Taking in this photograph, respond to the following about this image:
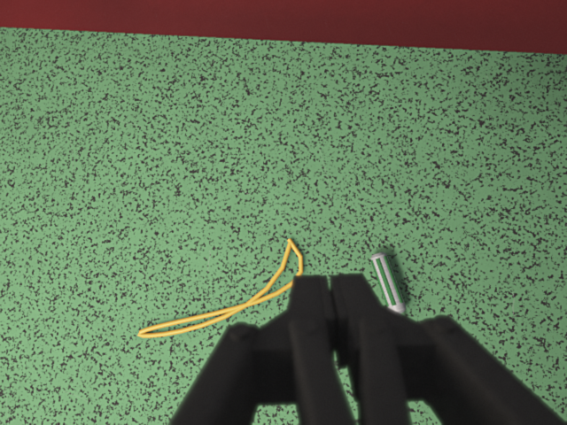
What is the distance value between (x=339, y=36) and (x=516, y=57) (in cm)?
116.2

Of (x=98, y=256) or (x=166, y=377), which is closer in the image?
(x=166, y=377)

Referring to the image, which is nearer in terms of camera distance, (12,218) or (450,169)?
(450,169)

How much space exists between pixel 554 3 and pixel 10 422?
200.0 cm

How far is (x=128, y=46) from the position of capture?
1.534 ft

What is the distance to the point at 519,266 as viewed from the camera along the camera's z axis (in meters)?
0.37

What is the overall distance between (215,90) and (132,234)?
213 millimetres

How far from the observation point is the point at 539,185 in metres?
0.38

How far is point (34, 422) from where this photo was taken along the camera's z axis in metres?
0.40

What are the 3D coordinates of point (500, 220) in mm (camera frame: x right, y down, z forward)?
(241, 8, 376)

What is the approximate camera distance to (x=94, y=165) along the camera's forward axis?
445 mm

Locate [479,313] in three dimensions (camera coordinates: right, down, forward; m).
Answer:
(0.211, 0.109, 0.363)

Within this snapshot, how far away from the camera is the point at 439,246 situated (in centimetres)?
37.9

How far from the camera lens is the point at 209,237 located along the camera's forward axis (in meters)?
0.41

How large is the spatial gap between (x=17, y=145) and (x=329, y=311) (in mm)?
547

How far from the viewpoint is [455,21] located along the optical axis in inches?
54.06

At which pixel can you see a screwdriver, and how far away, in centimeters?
[388,282], 36.1 centimeters

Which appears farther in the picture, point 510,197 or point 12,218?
point 12,218
